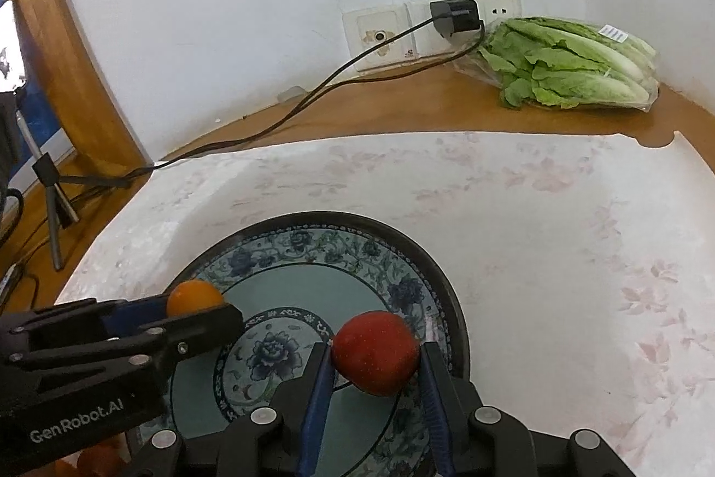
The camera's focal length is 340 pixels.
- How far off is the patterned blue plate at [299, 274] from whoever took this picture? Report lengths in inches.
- 7.1 in
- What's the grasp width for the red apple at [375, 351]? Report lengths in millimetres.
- 29 mm
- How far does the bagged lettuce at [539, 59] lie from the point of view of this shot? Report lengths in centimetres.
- 25.7 cm
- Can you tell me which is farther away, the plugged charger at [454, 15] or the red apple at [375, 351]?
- the plugged charger
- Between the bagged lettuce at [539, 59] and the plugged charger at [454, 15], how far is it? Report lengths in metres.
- 0.123 m
